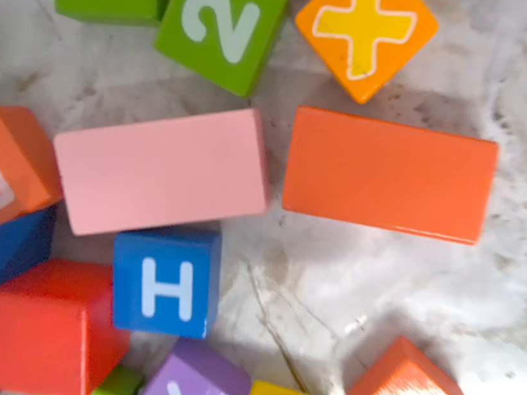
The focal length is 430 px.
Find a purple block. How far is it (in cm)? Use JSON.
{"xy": [198, 387], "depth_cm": 13.5}
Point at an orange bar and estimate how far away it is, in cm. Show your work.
Pixel: (381, 174)
Edge pixels: (289, 157), (488, 194)
Size in pixels = sqrt((488 - 289)^2 + (194 - 157)^2) = 202 px
Actual size ≈ 5.8 cm
Distance = focal length * actual size / size in pixels = 430 * 5.8 / 202 = 12.3 cm
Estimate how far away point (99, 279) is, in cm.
13.2
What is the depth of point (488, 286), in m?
0.14
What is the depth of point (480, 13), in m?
0.13
